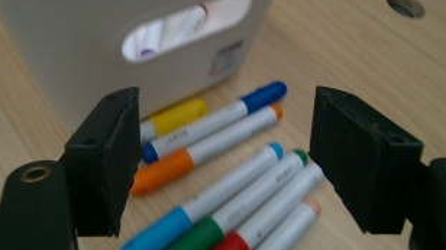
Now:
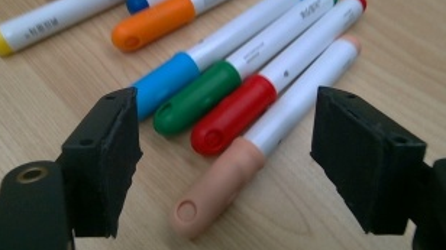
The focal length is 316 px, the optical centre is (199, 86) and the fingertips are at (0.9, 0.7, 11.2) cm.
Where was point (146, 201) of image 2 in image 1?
out of view
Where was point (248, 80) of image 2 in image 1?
[228, 237]
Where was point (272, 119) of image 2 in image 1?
out of view
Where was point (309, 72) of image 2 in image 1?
[276, 234]
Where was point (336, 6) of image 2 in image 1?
[305, 169]
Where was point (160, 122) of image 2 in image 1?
out of view
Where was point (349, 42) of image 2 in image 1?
[310, 207]
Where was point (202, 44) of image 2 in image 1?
[195, 200]
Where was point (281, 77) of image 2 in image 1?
[255, 237]
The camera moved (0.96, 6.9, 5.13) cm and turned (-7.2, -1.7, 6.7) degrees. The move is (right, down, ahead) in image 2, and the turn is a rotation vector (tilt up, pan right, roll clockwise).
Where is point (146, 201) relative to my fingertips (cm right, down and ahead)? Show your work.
Same point in image 1: out of view, so can't triangulate
Depth ≈ 13.9 cm
Right of the camera = (x - centre x) × depth / focal length = (146 - 199) × 13.9 / 316 = -2.3 cm
Down from the camera = (y - centre y) × depth / focal length = (201 - 86) × 13.9 / 316 = 5.1 cm
Offset = (right, down, depth) - fingertips = (-2.3, 5.1, 13.9) - (0.9, 0.7, 11.2) = (-3.2, 4.4, 2.7) cm
Is that point where the fingertips would close? no
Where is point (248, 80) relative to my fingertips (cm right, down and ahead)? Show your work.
Same point in image 1: (228, 237)
Lens distortion: small
Corrected for the turn = (228, 237) rotated by (7.2, 1.7, -6.7) degrees = (250, 187)
Shift in y = 187 - 80 = 107 px
Pixels from centre = 187 - 86 = 101 px
Depth = (focal length × move down - pixels from centre × move ahead) / shift = (316 × 6.9 - 101 × 5.13) / 107 = (2180.4 - 518.13) / 107 = 1662.27 / 107 = 15.5 cm
Right of the camera = (x - centre x) × depth / focal length = (248 - 199) × 15.5 / 316 = 2.4 cm
Down from the camera = (y - centre y) × depth / focal length = (80 - 86) × 15.5 / 316 = -0.3 cm
Offset = (right, down, depth) - fingertips = (2.4, -0.3, 15.5) - (0.9, 0.7, 11.2) = (1.5, -1.0, 4.3) cm
Is that point where the fingertips would close? no
